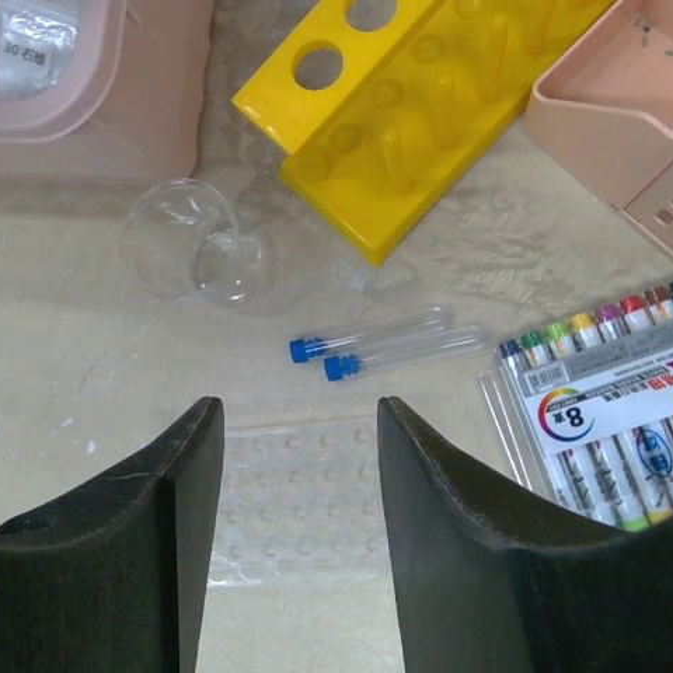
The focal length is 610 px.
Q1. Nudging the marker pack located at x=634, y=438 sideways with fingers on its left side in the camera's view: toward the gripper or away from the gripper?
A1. away from the gripper

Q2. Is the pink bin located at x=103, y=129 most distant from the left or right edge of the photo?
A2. right

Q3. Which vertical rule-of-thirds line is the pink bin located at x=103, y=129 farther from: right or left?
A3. right

